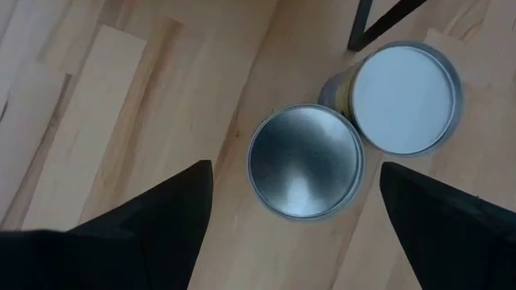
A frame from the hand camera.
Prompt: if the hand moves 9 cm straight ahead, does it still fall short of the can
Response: No.

